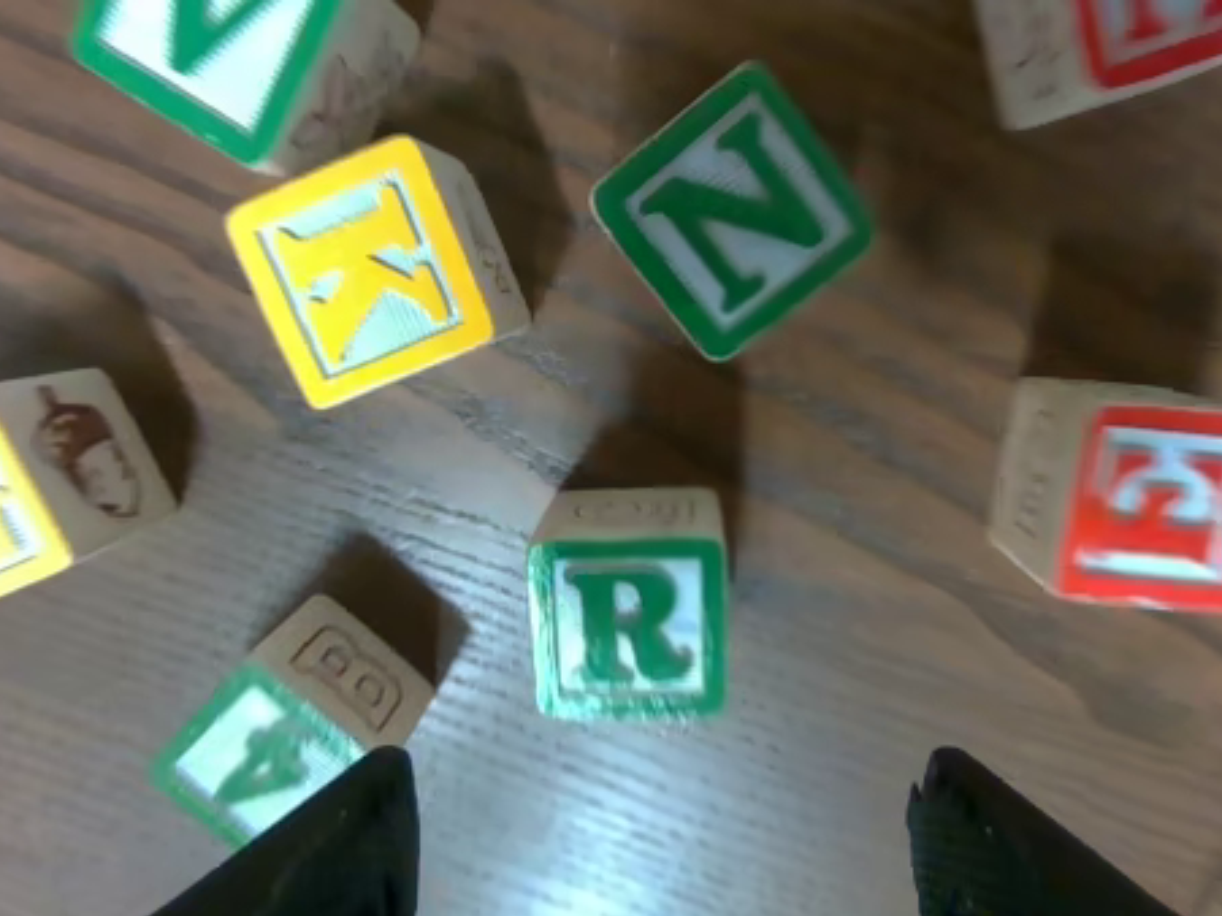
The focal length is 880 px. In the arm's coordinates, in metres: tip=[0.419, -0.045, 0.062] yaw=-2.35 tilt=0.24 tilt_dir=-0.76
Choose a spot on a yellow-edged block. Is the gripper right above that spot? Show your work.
Yellow-edged block: at (367, 242)
Going straight down, the gripper lands at: (654, 651)
Offset right in the picture ≈ -0.041 m
Offset up in the picture ≈ 0.060 m
Picture right, in the arm's axes = (cos(yaw), sin(yaw)) = (cos(-2.35), sin(-2.35)) = (-0.703, -0.711)
Picture up, in the arm's axes = (-sin(yaw), cos(yaw)) = (0.711, -0.703)
Move = offset right × picture right + offset up × picture up = -0.041 × (-0.703, -0.711) + 0.060 × (0.711, -0.703) = (0.071, -0.013) m
Goal = tip + move = (0.419, -0.045) + (0.071, -0.013) = (0.490, -0.058) m
Length of the move = √(0.071² + (-0.013)²) = 0.072 m
Lined up (within 0.02 m)? 0.072 ≥ 0.02, so no
